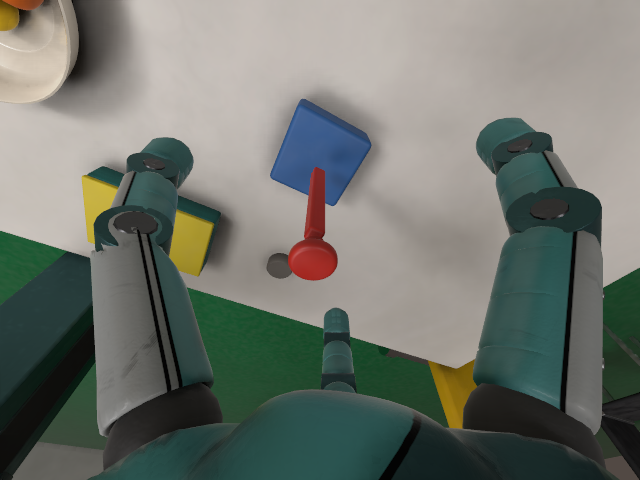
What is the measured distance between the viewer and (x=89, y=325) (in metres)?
0.479

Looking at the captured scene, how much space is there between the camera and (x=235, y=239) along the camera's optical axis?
0.457 metres

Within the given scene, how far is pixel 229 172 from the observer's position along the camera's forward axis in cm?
37.8

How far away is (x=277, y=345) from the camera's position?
83.35 inches

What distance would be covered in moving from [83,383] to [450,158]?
12.801ft

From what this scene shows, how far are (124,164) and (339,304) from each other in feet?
1.530

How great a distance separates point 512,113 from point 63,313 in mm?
754

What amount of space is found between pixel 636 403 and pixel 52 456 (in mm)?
7193

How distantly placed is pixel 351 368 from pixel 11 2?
1.449 feet

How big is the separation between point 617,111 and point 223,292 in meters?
0.693

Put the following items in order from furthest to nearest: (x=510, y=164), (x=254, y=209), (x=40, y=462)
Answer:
1. (x=40, y=462)
2. (x=254, y=209)
3. (x=510, y=164)

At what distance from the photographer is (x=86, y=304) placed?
453 millimetres

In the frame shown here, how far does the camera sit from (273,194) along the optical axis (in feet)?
1.310

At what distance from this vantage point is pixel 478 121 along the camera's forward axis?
32.9 cm

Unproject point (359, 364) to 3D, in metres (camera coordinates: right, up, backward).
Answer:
(0.363, -1.143, -2.294)

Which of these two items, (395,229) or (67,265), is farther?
(67,265)

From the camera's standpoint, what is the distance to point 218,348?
2164 millimetres

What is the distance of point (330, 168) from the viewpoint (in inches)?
12.59

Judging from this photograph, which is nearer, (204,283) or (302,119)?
(302,119)

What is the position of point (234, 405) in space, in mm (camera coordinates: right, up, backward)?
(-1012, -1958, -2957)

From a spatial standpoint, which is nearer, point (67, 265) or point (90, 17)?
point (90, 17)

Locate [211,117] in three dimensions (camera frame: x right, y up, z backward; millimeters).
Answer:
(-144, 162, -331)

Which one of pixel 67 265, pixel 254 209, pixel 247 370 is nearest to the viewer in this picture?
pixel 254 209
